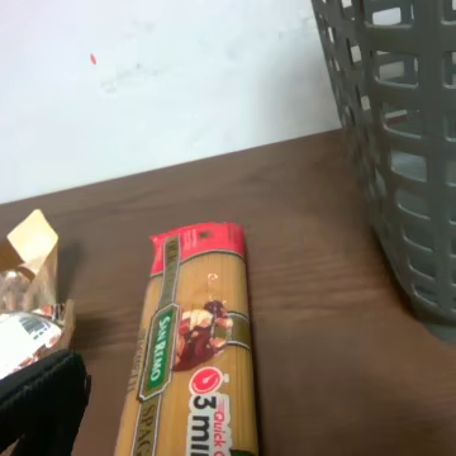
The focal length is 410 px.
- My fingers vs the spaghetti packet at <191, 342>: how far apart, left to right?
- 6.0 centimetres to the left
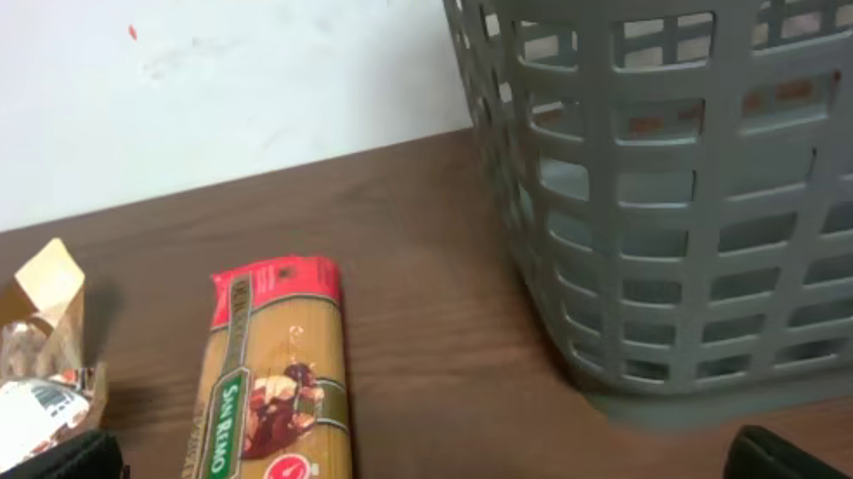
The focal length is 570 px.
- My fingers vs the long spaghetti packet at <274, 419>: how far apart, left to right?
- 5.6 centimetres to the left
